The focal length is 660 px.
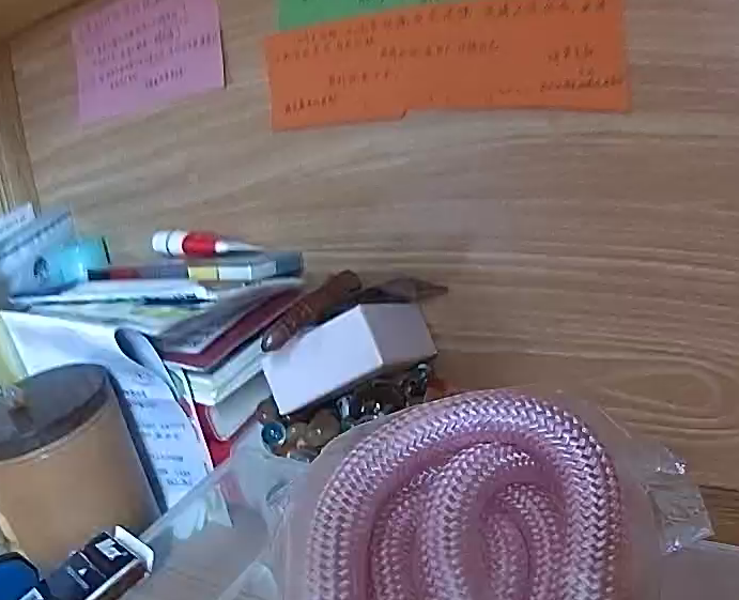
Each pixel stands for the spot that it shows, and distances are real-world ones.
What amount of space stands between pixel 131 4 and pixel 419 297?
0.292 metres

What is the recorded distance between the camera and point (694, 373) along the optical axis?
323 mm

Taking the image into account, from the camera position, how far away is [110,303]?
14.28 inches

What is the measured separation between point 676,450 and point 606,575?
0.282m

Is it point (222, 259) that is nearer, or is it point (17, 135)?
point (222, 259)

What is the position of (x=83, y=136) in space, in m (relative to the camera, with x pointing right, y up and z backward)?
(-0.222, 0.138, -0.476)

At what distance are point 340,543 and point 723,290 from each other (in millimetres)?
271

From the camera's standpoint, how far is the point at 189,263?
0.409m

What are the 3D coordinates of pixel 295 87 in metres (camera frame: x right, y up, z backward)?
(-0.046, 0.129, -0.384)

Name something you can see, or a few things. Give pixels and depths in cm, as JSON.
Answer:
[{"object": "staple box", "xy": [110, 559], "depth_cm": 17.1}]

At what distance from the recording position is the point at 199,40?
0.400m

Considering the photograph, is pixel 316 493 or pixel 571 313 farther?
pixel 571 313

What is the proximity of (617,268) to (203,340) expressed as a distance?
0.220 metres

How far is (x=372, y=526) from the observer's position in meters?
0.115

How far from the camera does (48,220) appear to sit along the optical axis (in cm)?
48.0

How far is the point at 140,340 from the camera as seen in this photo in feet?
1.078

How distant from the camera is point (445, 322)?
15.24 inches

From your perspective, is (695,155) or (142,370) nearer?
(695,155)
